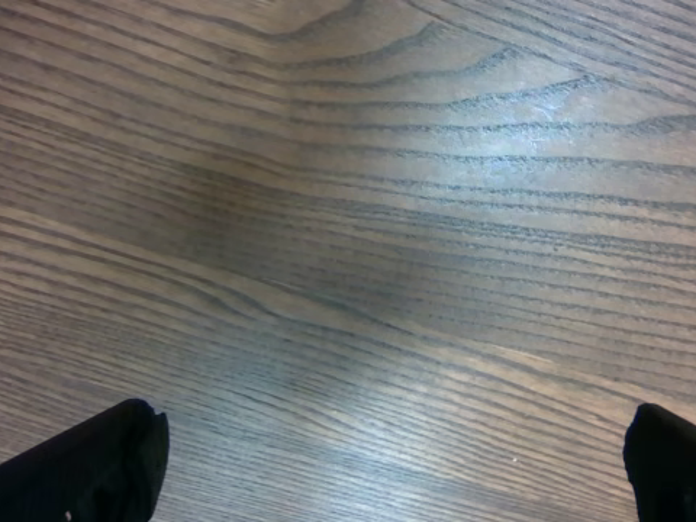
Of the two, the spot at (x=92, y=400) and the spot at (x=93, y=52), the farther is the spot at (x=92, y=400).
The range offset of the spot at (x=52, y=342) beyond the spot at (x=431, y=115) is 3.4 centimetres.
From the camera's viewpoint, the farther of the spot at (x=93, y=485) and the spot at (x=44, y=177) is the spot at (x=44, y=177).
Measured in 3D, the distance from the spot at (x=44, y=177) to the spot at (x=93, y=485) is 16.4 centimetres.
Taking depth into account, the spot at (x=93, y=52) and the spot at (x=266, y=300) are 11.8 centimetres apart.
The distance between the lens and the spot at (x=266, y=300) is 20.9 centimetres.
